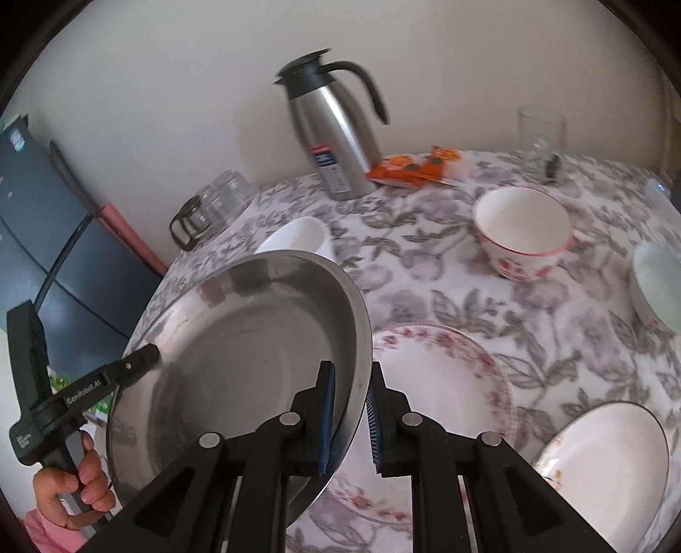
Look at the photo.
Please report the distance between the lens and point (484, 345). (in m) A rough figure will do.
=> Point (484, 345) sits about 0.22 metres away.
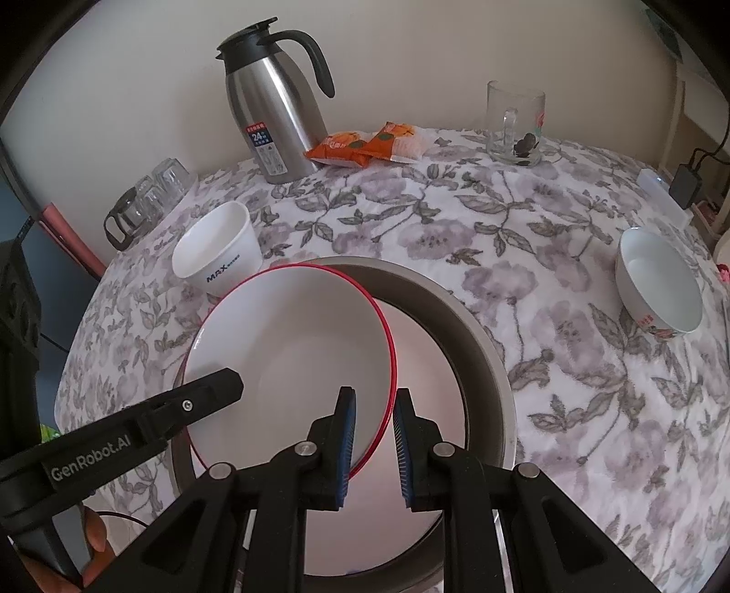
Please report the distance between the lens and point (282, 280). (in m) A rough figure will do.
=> Point (282, 280) sits about 0.15 metres away.
